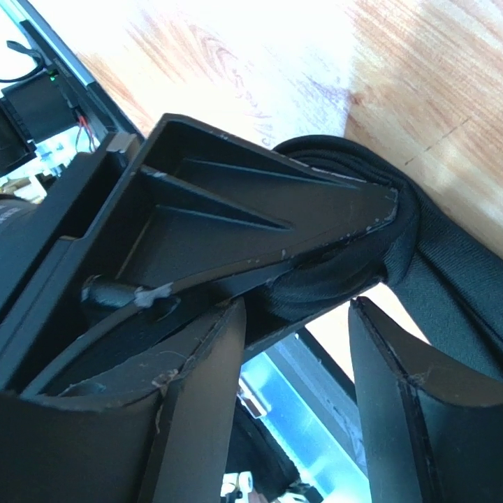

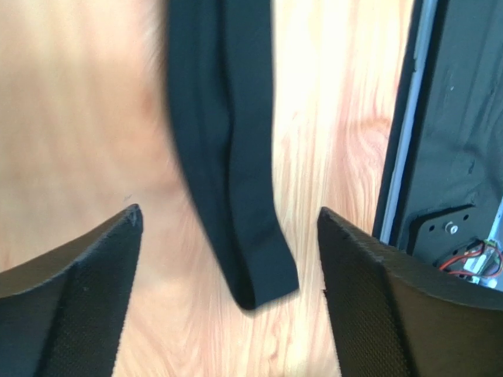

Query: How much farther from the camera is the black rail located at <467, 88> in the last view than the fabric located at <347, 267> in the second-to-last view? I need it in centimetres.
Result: 14.1 centimetres.
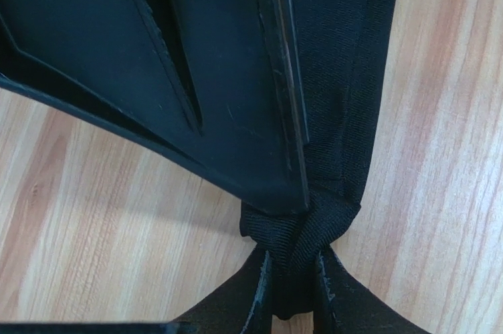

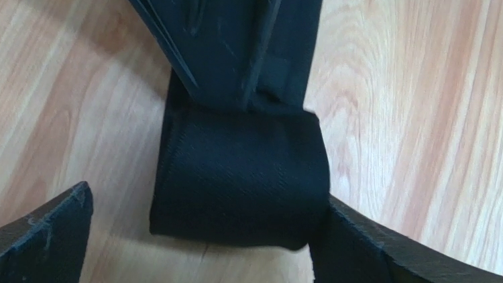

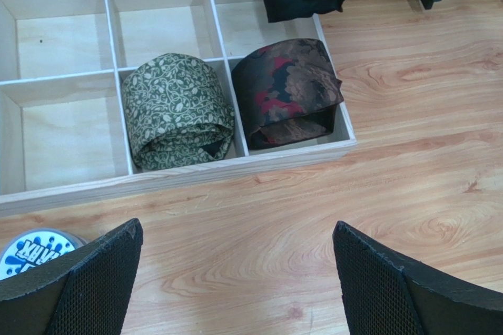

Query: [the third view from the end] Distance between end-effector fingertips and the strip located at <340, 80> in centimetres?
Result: 6.4 centimetres.
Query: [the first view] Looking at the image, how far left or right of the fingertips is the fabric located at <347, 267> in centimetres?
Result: 1.7 centimetres right.
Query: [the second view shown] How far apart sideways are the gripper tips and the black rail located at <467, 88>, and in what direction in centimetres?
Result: 17.8 centimetres right.
